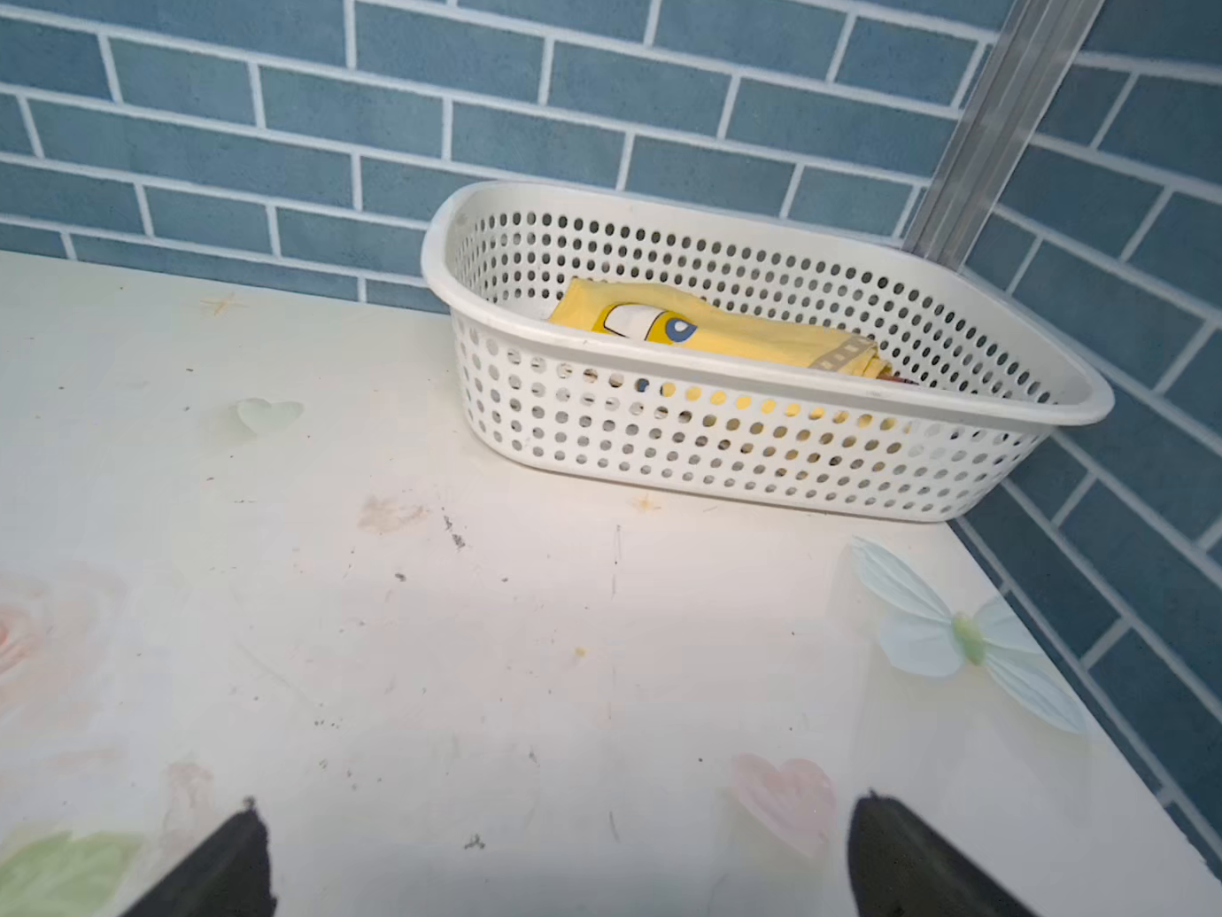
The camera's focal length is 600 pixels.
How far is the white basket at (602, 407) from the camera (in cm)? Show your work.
Physical size ≈ 30.5 cm
Edges: (451, 310), (1100, 418)
Apparent size = √((1100 - 451)² + (418 - 310)²) = 658 px
Distance = focal length · physical size / apparent size = 600 · 30.5 / 658 = 27.8 cm
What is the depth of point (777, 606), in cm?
27.8
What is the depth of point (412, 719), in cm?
20.9
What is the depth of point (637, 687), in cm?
23.4
